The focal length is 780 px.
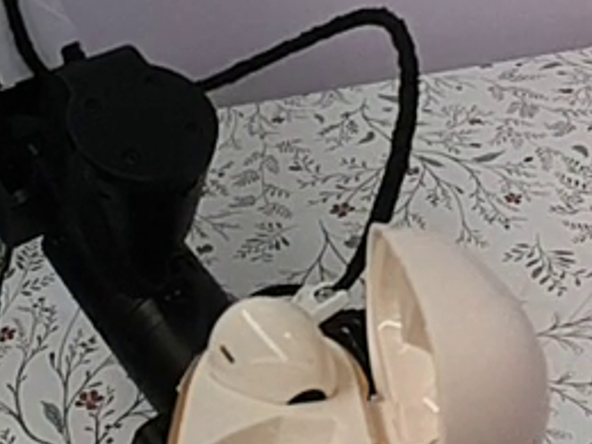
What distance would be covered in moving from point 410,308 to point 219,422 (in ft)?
0.08

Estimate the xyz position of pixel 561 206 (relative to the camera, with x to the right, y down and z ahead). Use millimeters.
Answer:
(191, -8, 539)

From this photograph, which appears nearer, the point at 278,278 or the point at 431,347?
the point at 431,347

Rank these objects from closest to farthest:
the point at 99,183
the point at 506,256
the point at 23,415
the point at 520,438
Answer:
the point at 520,438, the point at 99,183, the point at 23,415, the point at 506,256

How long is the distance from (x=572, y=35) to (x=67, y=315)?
2.213 feet

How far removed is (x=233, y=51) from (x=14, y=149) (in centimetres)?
48.7

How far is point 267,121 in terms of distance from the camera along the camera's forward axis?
71.9 centimetres

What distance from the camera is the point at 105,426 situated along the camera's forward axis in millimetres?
395

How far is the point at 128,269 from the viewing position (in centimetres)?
30.4

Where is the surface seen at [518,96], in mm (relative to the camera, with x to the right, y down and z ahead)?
(213, -116, 715)

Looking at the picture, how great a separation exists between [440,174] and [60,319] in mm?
306

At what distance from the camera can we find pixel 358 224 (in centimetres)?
55.0

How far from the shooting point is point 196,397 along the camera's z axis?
87 millimetres

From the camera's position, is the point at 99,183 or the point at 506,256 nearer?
the point at 99,183

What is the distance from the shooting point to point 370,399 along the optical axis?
8.8 cm

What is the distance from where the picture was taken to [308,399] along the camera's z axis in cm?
8.6

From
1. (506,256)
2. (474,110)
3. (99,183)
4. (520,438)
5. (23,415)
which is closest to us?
(520,438)

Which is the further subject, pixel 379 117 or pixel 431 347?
pixel 379 117

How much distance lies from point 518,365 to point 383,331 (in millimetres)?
18

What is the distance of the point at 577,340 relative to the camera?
416 millimetres

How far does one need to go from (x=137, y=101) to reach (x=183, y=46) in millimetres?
523

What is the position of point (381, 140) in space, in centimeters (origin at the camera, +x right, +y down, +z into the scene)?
(7.3, -7.0, 66.0)

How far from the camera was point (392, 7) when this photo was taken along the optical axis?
806 mm
